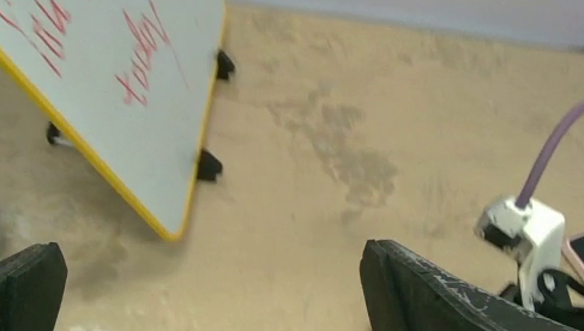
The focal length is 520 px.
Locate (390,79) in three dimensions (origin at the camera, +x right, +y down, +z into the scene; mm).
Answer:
(130, -115, 708)

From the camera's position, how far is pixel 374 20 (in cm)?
78.1

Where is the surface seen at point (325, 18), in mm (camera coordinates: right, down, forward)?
(46, -210, 744)

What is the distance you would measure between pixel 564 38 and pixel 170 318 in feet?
2.730

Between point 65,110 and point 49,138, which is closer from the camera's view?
point 65,110

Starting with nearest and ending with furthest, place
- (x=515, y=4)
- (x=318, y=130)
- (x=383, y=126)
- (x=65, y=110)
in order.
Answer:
1. (x=65, y=110)
2. (x=318, y=130)
3. (x=383, y=126)
4. (x=515, y=4)

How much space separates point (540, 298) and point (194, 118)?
325mm

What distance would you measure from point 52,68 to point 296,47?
41.6cm

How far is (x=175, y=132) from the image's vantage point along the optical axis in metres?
0.455

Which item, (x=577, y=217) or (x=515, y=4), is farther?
(x=515, y=4)

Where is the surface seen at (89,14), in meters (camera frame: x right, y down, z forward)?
(-0.145, -0.108, 0.355)

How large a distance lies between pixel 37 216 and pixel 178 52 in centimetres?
19.8

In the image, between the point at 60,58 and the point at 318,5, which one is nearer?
the point at 60,58

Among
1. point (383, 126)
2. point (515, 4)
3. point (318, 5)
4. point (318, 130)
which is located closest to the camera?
point (318, 130)

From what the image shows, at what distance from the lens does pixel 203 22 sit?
0.560m

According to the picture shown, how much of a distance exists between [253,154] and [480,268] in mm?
269

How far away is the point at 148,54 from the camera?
429 millimetres

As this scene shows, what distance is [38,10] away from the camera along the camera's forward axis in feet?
1.000

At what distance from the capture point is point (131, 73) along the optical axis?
398mm

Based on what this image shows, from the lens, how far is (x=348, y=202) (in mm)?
556

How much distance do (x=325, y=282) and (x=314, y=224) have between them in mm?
61

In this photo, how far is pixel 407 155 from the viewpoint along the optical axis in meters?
0.630

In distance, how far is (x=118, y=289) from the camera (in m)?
0.416
